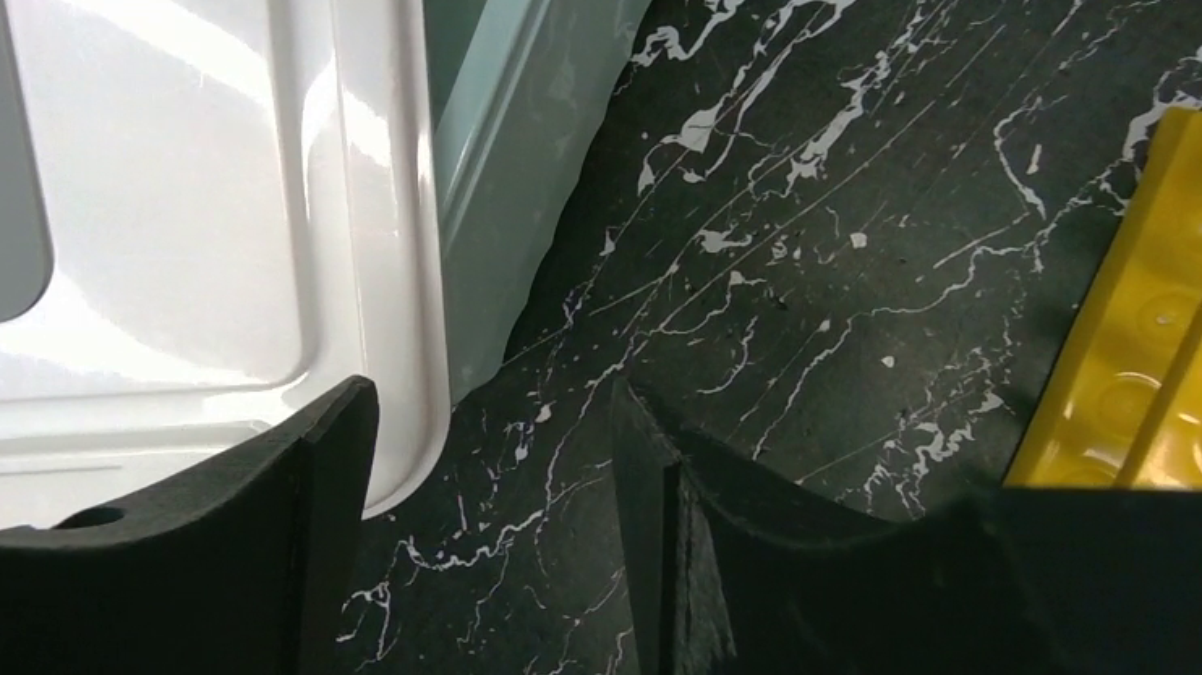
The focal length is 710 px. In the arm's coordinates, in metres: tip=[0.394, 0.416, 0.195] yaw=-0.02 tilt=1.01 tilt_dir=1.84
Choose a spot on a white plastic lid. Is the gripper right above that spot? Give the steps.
White plastic lid: at (140, 229)
Where the gripper would land: (668, 372)
Offset right in the image ~ -0.081 m
Offset up in the image ~ 0.038 m
Image right, in the arm's axes = (cos(yaw), sin(yaw)) = (cos(-0.02), sin(-0.02)) = (1.000, -0.020)
Image up, in the arm's axes = (-sin(yaw), cos(yaw)) = (0.020, 1.000)
Move = offset right * image right + offset up * image up = -0.081 * (1.000, -0.020) + 0.038 * (0.020, 1.000) = (-0.080, 0.040) m
Target = tip + move = (0.394, 0.416) + (-0.080, 0.040) = (0.314, 0.456) m
Distance to move = sqrt((-0.080)**2 + 0.040**2) = 0.089 m
Lined up (within 0.02 m)? 0.089 >= 0.02, so no
